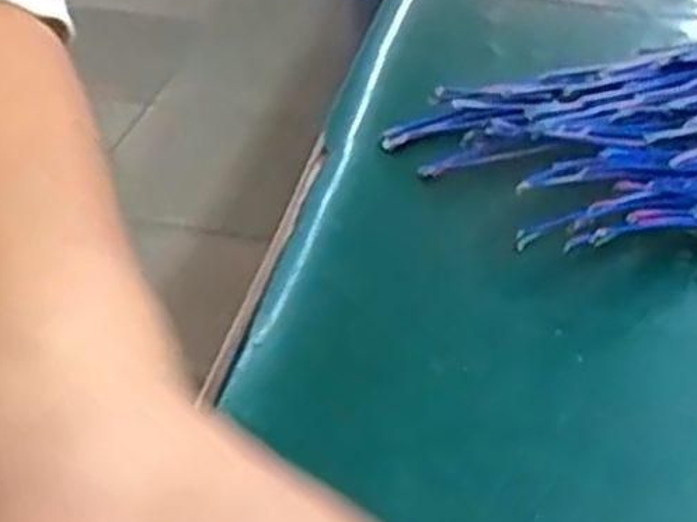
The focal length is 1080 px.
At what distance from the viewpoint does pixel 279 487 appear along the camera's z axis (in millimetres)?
178

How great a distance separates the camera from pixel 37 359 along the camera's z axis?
20.0cm

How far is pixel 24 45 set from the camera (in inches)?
12.78

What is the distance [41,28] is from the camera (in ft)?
1.09
